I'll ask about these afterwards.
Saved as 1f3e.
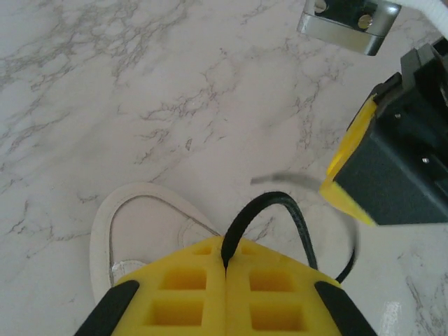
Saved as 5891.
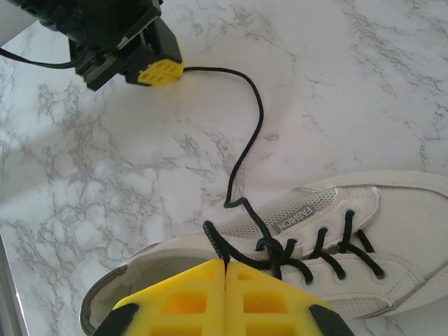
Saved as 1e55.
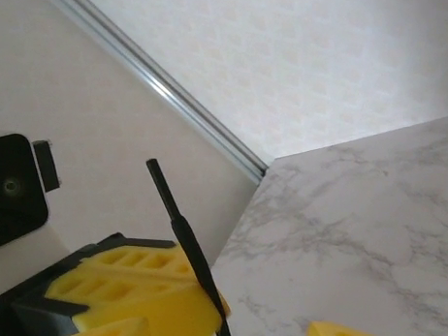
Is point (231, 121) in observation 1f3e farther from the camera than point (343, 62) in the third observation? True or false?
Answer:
False
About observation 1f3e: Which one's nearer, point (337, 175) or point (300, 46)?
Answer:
Point (337, 175)
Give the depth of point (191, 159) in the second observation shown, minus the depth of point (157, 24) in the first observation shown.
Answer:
-4.5 inches
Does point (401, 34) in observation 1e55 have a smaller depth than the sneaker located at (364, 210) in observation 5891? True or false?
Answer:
False
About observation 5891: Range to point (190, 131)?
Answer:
Around 11.0 inches
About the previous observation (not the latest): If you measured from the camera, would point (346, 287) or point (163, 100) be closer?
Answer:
Point (346, 287)
